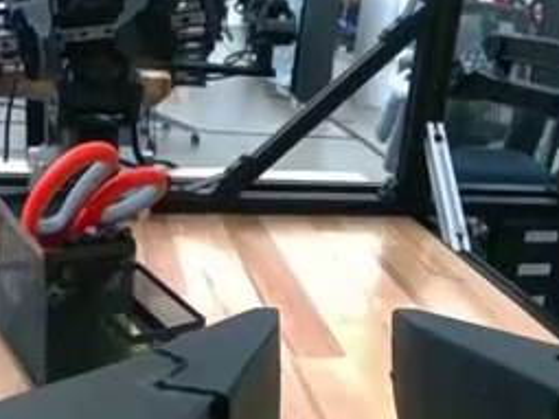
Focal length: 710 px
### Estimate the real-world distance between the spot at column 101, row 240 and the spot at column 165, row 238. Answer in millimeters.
approx. 294 mm

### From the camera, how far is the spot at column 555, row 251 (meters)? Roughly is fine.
approx. 0.89 m

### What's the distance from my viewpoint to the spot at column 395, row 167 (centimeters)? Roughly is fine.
approx. 90 cm

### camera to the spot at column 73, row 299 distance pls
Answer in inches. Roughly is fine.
approx. 16 in

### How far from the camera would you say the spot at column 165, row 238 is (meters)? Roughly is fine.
approx. 0.70 m

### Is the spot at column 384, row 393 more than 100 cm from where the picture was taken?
no

